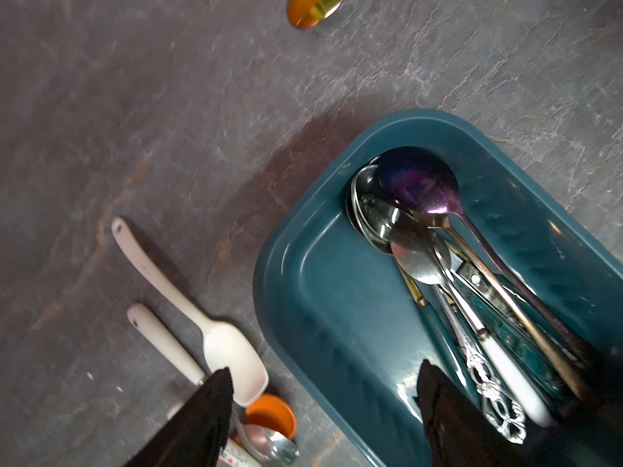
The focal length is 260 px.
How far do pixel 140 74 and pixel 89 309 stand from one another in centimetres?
20.0

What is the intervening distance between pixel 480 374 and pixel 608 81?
234mm

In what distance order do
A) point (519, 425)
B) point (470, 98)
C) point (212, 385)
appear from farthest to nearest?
point (470, 98) → point (519, 425) → point (212, 385)

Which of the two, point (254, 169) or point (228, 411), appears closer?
point (228, 411)

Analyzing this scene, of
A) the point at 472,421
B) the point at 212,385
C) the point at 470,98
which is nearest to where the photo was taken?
the point at 472,421

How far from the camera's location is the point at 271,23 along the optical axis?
0.748ft

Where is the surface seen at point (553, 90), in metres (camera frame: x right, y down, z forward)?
(0.192, -0.106, 0.196)

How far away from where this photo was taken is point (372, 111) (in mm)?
215

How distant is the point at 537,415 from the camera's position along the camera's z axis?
0.584ft

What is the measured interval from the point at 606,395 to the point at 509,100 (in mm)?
211

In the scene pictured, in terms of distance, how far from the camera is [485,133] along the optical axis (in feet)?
0.664

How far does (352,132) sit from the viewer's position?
21.7 centimetres

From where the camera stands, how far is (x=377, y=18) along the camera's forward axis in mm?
216

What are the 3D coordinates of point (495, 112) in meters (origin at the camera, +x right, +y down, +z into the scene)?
(0.148, -0.091, 0.202)

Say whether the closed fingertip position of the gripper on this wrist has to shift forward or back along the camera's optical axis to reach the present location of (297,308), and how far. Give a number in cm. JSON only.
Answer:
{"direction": "forward", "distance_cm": 10.5}

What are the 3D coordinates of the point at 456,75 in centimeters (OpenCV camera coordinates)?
(11.9, -12.1, 20.7)

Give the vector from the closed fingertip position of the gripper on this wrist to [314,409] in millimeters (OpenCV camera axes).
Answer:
(-2, 84, 119)

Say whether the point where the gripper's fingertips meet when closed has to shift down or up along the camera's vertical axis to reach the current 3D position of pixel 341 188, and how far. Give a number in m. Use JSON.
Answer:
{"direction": "up", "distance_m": 0.080}

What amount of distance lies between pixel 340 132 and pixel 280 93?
0.199ft

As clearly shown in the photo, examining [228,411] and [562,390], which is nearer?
[228,411]

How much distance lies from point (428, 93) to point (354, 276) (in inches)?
6.02

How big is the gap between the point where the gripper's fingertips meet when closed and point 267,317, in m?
0.069

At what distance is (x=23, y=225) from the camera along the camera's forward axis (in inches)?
9.99

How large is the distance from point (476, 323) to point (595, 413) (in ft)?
0.316

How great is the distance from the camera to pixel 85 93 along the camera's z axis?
0.818ft

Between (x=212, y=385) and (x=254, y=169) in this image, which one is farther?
(x=254, y=169)

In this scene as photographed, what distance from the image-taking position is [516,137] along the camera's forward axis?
19.9 cm
